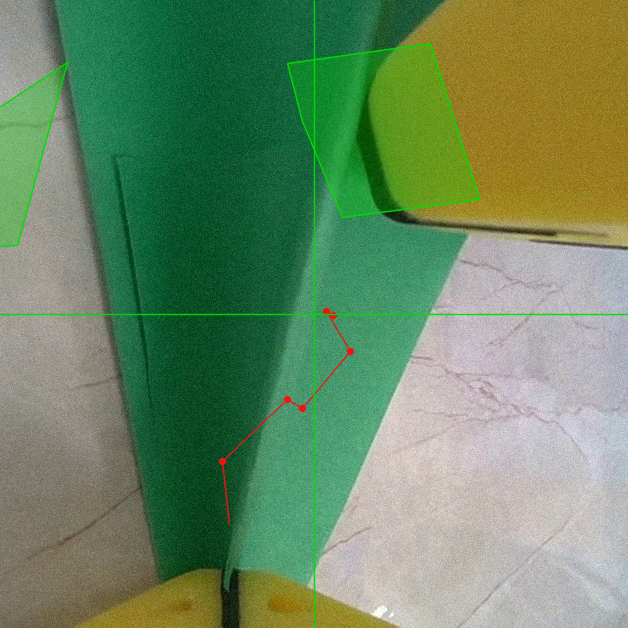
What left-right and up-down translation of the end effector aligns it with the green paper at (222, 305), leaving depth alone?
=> Move the gripper 0.1 centimetres to the left and 4.2 centimetres up.
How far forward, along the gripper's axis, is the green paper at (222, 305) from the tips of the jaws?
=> Close to 1.6 centimetres.
